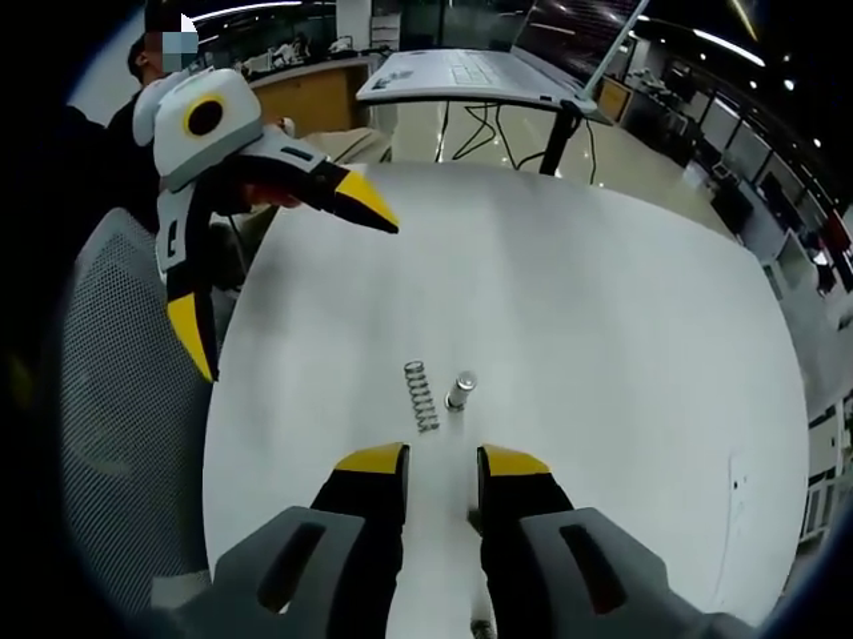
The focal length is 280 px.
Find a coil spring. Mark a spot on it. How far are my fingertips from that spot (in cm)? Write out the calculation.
Where the fingertips would meet: at (445, 454), depth ≈ 12.5 cm
Coil spring: at (413, 372), depth ≈ 21.5 cm
Ahead = object depth - fingertip depth = 21.5 - 12.5 = 9.0 cm
Right of the fingertips ≈ -2.2 cm
Down from the fingertips ≈ -2.6 cm
Straight-line distance = √(ahead² + right² + down²) = √(9.0² + (-2.2)² + (-2.6)²) = 9.6 cm
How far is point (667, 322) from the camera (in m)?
0.258
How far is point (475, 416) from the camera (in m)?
0.203
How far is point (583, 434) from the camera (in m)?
0.197
